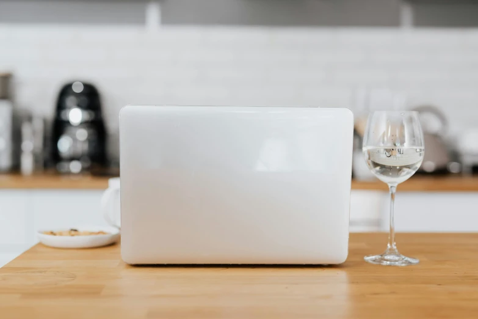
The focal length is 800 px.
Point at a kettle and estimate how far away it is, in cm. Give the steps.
Location: (434, 139)
Opposite edges: (430, 105), (437, 172)
Apparent size = sqrt((437 - 430)^2 + (172 - 105)^2) = 67 px
Actual size ≈ 22.0 cm
Distance = focal length * actual size / apparent size = 800 * 22.0 / 67 = 262.7 cm
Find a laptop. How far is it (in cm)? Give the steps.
Location: (235, 184)
Opposite edges: (121, 186), (348, 184)
Apparent size = sqrt((348 - 121)^2 + (186 - 184)^2) = 227 px
Actual size ≈ 30.7 cm
Distance = focal length * actual size / apparent size = 800 * 30.7 / 227 = 108.2 cm
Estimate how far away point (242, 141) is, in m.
1.074
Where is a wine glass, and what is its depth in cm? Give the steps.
Location: (392, 164)
Opposite edges: (391, 265), (394, 111)
Apparent size = sqrt((394 - 391)^2 + (265 - 111)^2) = 154 px
Actual size ≈ 21.4 cm
Distance = focal length * actual size / apparent size = 800 * 21.4 / 154 = 111.2 cm
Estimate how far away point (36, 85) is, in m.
2.792
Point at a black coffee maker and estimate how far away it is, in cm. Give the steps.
Location: (79, 130)
Opposite edges: (77, 173), (79, 81)
Apparent size = sqrt((79 - 77)^2 + (173 - 81)^2) = 92 px
Actual size ≈ 29.3 cm
Distance = focal length * actual size / apparent size = 800 * 29.3 / 92 = 254.8 cm
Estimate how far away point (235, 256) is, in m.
1.086
